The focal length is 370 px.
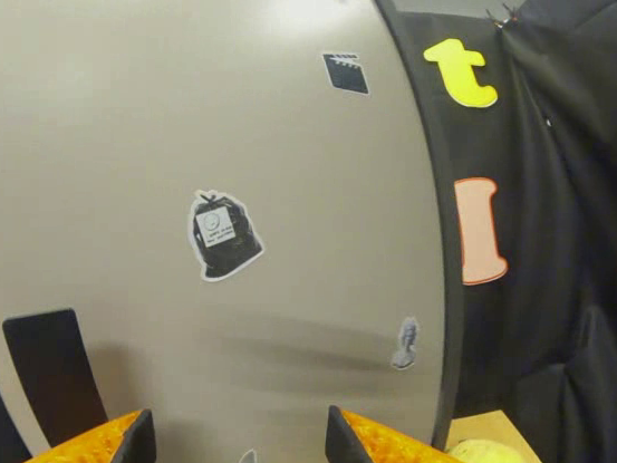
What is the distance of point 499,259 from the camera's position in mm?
911

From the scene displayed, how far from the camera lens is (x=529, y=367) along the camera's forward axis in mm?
884

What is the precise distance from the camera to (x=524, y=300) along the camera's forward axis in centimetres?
91.3

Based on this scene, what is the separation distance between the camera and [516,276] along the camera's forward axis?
0.92m

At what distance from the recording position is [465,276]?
889mm

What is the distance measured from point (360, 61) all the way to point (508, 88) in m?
0.98

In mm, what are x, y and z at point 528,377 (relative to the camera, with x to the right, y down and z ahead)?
(715, 472, 875)

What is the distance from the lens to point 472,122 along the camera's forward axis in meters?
0.93

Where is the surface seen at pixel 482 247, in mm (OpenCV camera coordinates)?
(482, 36, 903)

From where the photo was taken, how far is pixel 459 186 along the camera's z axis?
899 mm

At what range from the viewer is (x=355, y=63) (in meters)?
0.28

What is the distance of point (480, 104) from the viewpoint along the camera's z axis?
0.94 metres

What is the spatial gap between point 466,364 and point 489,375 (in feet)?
0.38

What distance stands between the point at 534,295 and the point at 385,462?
1047mm

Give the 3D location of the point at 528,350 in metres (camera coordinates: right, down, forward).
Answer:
(0.696, 0.376, 0.892)
